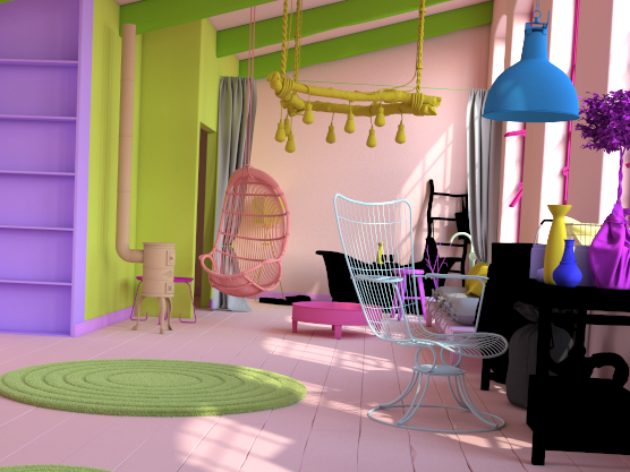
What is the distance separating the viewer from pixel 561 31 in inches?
351

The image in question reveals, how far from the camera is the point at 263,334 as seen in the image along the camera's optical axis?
9496 mm

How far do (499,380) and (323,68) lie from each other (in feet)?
25.1

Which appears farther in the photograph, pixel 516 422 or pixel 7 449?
pixel 516 422

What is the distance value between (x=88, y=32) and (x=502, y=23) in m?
6.05

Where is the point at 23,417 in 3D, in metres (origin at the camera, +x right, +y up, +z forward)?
(-1.50, -0.93, 5.08)

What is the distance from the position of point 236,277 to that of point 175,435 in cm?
502

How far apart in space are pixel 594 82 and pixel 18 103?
4838mm

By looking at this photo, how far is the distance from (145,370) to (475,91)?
6723mm

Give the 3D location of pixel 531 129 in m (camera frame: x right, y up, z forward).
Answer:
(2.04, 1.00, 9.61)

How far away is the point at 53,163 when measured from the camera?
8780mm

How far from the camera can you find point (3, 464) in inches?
161

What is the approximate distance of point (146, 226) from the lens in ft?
35.2

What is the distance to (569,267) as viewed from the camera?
4.65 metres

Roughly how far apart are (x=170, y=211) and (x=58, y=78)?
7.64 feet

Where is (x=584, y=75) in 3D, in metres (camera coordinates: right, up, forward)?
(1.93, 1.15, 7.35)

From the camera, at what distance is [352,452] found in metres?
4.65

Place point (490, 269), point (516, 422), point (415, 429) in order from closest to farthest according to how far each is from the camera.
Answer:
1. point (415, 429)
2. point (516, 422)
3. point (490, 269)

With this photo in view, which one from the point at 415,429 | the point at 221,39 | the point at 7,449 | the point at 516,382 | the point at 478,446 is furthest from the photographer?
the point at 221,39

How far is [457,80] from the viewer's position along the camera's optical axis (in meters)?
13.8

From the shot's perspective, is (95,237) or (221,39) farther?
(221,39)

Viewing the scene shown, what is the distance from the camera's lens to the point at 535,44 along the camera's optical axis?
18.2ft

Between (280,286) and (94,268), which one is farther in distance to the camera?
(280,286)
